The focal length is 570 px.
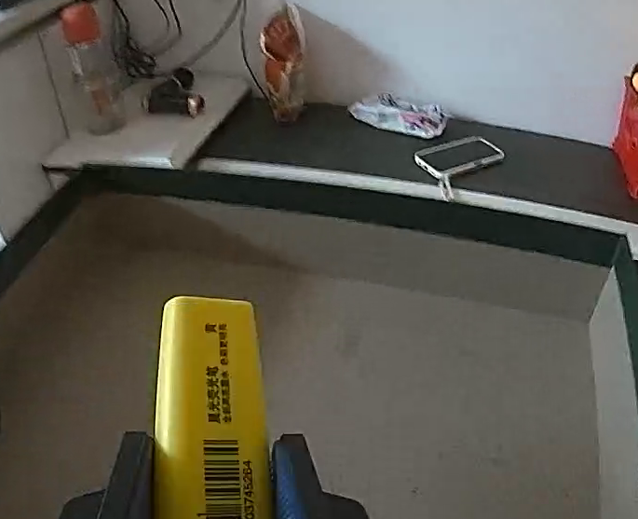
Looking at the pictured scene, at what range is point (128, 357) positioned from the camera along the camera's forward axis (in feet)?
0.813

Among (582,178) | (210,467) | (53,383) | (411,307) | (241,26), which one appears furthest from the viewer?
(241,26)

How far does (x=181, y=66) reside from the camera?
1.209 meters

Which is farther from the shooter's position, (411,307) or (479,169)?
(479,169)

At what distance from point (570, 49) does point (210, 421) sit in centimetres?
113.0

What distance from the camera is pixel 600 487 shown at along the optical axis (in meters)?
0.197

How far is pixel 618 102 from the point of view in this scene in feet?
3.392

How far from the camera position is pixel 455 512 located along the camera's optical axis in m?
0.194

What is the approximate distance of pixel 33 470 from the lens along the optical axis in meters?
0.198

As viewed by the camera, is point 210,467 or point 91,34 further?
point 91,34

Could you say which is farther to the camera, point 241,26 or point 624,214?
point 241,26

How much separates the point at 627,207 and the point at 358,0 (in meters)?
0.629

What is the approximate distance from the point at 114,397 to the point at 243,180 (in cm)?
11.7

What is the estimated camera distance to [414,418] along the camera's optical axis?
227 mm

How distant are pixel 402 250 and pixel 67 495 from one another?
18.2cm

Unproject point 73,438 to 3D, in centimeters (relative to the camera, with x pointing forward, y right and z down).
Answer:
(21.2, -9.9, 7.3)

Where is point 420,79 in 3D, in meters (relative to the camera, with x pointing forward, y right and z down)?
(1.128, 0.216, -0.365)

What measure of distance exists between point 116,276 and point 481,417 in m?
0.195

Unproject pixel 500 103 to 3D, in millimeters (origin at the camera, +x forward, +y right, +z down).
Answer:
(1113, 380, -318)

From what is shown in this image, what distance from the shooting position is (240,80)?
47.50 inches

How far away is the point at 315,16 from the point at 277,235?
3.094 feet

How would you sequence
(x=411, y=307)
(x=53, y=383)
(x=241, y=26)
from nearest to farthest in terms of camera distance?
1. (x=53, y=383)
2. (x=411, y=307)
3. (x=241, y=26)

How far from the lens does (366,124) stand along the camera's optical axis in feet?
3.662
